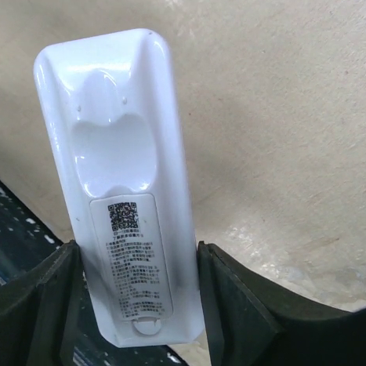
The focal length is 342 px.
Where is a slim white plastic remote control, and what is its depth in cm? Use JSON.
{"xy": [118, 170], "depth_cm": 12.0}
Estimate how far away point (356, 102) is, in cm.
17.7
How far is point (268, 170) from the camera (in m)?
0.20
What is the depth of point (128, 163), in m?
0.12
